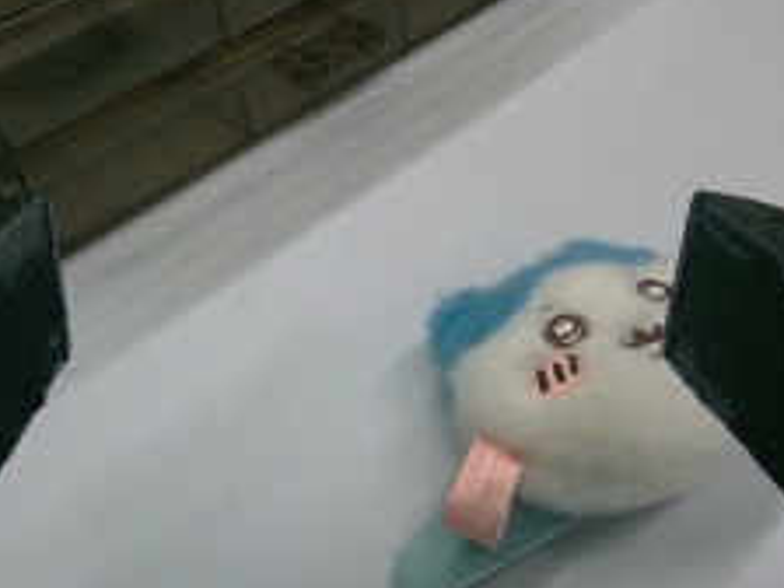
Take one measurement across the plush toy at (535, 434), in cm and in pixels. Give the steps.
Actual size ≈ 5.1 cm
Opposite edges: (471, 289), (574, 523)
Size in pixels = √((574 - 471)² + (523 - 289)²) = 256 px
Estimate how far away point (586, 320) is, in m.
0.14
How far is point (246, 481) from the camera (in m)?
0.16
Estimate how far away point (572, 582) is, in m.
0.14
